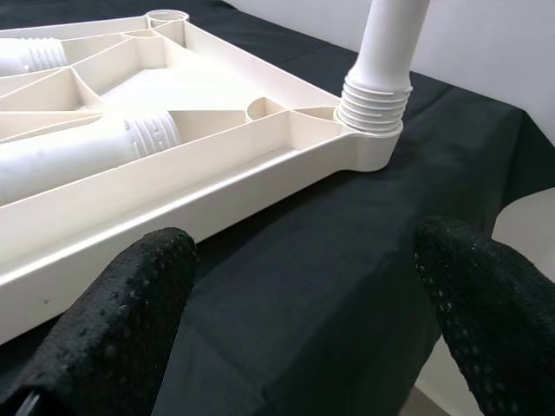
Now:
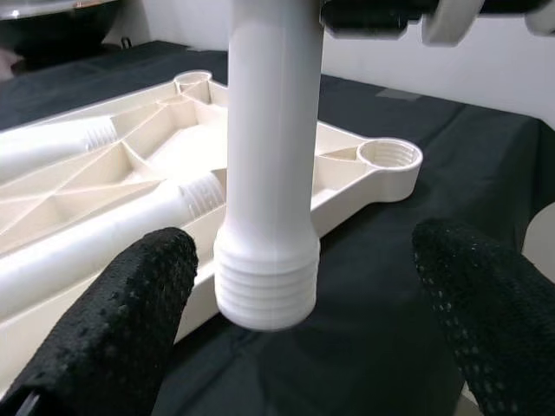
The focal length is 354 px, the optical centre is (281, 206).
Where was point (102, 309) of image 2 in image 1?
on the gripper
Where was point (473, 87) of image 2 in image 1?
[463, 69]
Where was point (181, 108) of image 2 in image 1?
[149, 45]
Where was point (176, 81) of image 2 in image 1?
[147, 16]
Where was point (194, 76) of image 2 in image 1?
[169, 15]
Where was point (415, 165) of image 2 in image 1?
[394, 136]
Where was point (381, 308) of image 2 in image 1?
[336, 280]
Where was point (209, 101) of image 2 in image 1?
[183, 45]
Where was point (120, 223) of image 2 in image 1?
[46, 151]
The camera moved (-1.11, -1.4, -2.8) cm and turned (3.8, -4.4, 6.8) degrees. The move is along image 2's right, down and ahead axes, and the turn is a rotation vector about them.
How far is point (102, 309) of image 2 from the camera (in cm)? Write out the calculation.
In image 1: it moves with the camera, so can't triangulate
Estimated depth: about 6.3 cm
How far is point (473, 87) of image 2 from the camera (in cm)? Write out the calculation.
In image 1: (463, 69)
Lens distortion: small
Corrected for the turn = (463, 69) rotated by (-3.8, 4.4, -6.8) degrees = (477, 68)
Parallax in y = 68 - 87 = -19 px
Pixels from centre = 68 - 206 = -138 px
Depth = (focal length * move down - pixels from centre * move ahead) / parallax = (354 * (-1.4) - (-138) * (-2.8)) / (-19) = (-495.6 - 386.4) / (-19) = -882 / (-19) = 46.4 cm
